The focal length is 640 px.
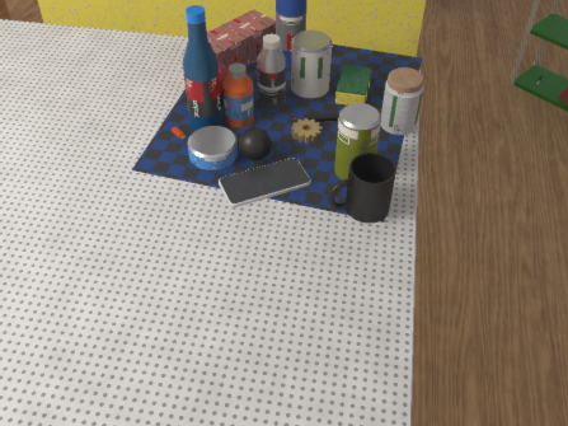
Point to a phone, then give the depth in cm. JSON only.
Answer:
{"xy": [263, 182], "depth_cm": 105.8}

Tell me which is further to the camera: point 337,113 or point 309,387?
point 337,113

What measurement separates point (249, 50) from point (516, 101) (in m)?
1.554

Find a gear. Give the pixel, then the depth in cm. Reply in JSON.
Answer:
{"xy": [306, 130], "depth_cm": 116.2}

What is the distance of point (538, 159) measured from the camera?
2258 millimetres

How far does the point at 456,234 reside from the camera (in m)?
2.013

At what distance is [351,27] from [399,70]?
54.1 centimetres

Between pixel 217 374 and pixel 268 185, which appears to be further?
pixel 268 185

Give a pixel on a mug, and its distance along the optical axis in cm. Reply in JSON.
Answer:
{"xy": [366, 195], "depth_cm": 96.5}

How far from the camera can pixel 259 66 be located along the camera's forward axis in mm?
1148

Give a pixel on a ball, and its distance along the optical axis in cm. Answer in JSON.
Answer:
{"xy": [254, 144], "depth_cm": 106.5}

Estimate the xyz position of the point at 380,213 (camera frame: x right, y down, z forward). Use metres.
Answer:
(0.149, 0.000, 0.997)

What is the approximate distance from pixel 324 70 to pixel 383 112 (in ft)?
0.458

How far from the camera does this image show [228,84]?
1.116 metres

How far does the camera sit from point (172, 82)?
126.5 cm

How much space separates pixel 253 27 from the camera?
128.3 centimetres

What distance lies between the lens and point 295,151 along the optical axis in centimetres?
112.3

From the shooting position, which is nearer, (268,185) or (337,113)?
(268,185)

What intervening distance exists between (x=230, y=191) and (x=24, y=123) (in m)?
0.429

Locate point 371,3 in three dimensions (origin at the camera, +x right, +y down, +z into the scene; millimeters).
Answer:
(212, -508, 1548)

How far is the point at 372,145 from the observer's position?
101.5cm
